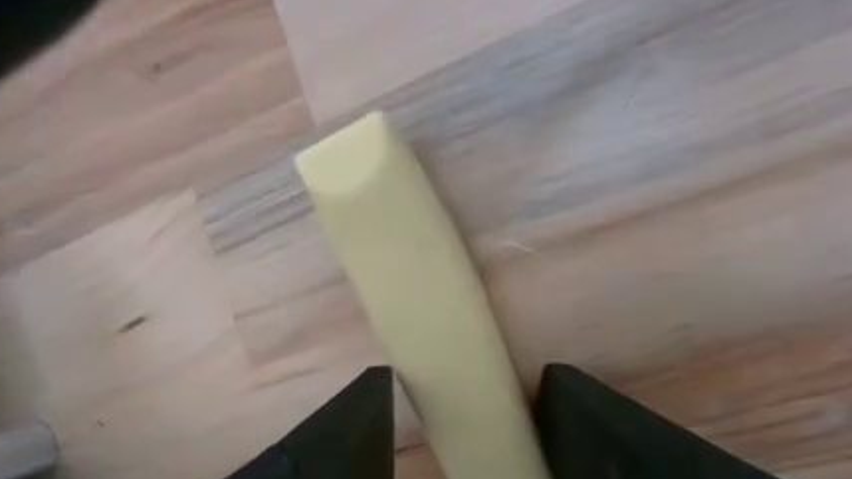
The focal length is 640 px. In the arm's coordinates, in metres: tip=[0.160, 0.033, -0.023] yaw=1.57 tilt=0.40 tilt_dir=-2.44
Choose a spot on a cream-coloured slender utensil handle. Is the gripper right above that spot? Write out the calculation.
Cream-coloured slender utensil handle: pixel (425, 297)
Where the gripper would land: (477, 395)
Error right in the image ≈ -0.008 m
Error up in the image ≈ 0.017 m
Image right, in the arm's axes = (cos(yaw), sin(yaw)) = (cos(1.57), sin(1.57)) = (0.001, 1.000)
Image up, in the arm's axes = (-sin(yaw), cos(yaw)) = (-1.000, 0.001)
Move = error right × image right + error up × image up = -0.008 × (0.001, 1.000) + 0.017 × (-1.000, 0.001) = (-0.017, -0.008) m
Goal = tip + move = (0.160, 0.033) + (-0.017, -0.008) = (0.143, 0.025) m
Length of the move = √((-0.017)² + (-0.008)²) = 0.019 m
Lined up (within 0.02 m)? 0.019 < 0.02, so yes
